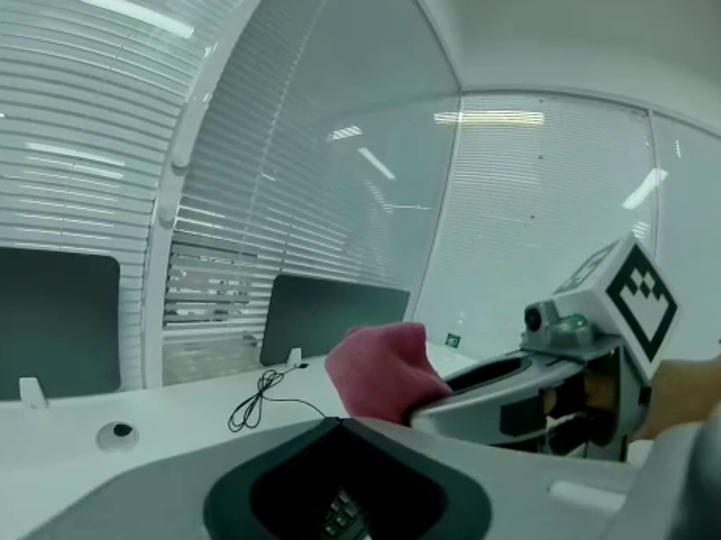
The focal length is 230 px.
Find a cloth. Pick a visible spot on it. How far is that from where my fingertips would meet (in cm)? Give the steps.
Where the fingertips would meet: at (354, 413), depth ~ 11.0 cm
Cloth: at (378, 365), depth ~ 14.2 cm
Forward = object depth - fingertip depth = 14.2 - 11.0 = 3.2 cm
Right of the fingertips ~ 1.7 cm
Down from the fingertips ~ -1.5 cm
Straight-line distance = sqrt(forward**2 + right**2 + down**2) = sqrt(3.2**2 + 1.7**2 + (-1.5)**2) = 3.9 cm
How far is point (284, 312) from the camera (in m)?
0.571
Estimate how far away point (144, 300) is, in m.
0.349
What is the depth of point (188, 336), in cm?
43.6
